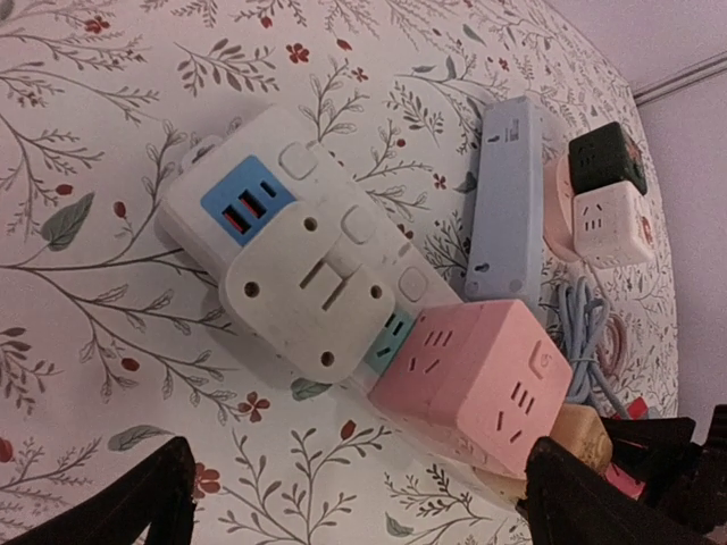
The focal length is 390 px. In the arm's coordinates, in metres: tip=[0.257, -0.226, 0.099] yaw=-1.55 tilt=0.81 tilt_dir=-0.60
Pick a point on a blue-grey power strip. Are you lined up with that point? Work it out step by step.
Blue-grey power strip: pixel (506, 256)
Going straight down, the gripper lands at: (255, 408)
Error right in the image ~ 0.142 m
Error up in the image ~ 0.086 m
Image right, in the arm's axes = (cos(yaw), sin(yaw)) = (cos(-1.55), sin(-1.55)) = (0.021, -1.000)
Image up, in the arm's axes = (-sin(yaw), cos(yaw)) = (1.000, 0.021)
Move = error right * image right + error up * image up = 0.142 * (0.021, -1.000) + 0.086 * (1.000, 0.021) = (0.089, -0.140) m
Goal = tip + move = (0.257, -0.226) + (0.089, -0.140) = (0.346, -0.366) m
Length of the move = sqrt(0.089**2 + (-0.140)**2) = 0.166 m
Lined up (within 0.02 m)? 0.166 >= 0.02, so no
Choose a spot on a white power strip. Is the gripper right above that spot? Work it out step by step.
White power strip: pixel (231, 193)
Going straight down, the gripper lands at: (255, 408)
Error right in the image ~ -0.025 m
Error up in the image ~ 0.091 m
Image right, in the arm's axes = (cos(yaw), sin(yaw)) = (cos(-1.55), sin(-1.55)) = (0.021, -1.000)
Image up, in the arm's axes = (-sin(yaw), cos(yaw)) = (1.000, 0.021)
Move = error right * image right + error up * image up = -0.025 * (0.021, -1.000) + 0.091 * (1.000, 0.021) = (0.090, 0.027) m
Goal = tip + move = (0.257, -0.226) + (0.090, 0.027) = (0.347, -0.199) m
Length of the move = sqrt(0.090**2 + 0.027**2) = 0.094 m
Lined up (within 0.02 m)? 0.094 >= 0.02, so no
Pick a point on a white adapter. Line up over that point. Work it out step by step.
White adapter: pixel (611, 218)
Going straight down, the gripper lands at: (255, 408)
Error right in the image ~ 0.249 m
Error up in the image ~ 0.124 m
Image right, in the arm's axes = (cos(yaw), sin(yaw)) = (cos(-1.55), sin(-1.55)) = (0.021, -1.000)
Image up, in the arm's axes = (-sin(yaw), cos(yaw)) = (1.000, 0.021)
Move = error right * image right + error up * image up = 0.249 * (0.021, -1.000) + 0.124 * (1.000, 0.021) = (0.129, -0.246) m
Goal = tip + move = (0.257, -0.226) + (0.129, -0.246) = (0.386, -0.472) m
Length of the move = sqrt(0.129**2 + (-0.246)**2) = 0.278 m
Lined up already (within 0.02 m)? 0.278 >= 0.02, so no
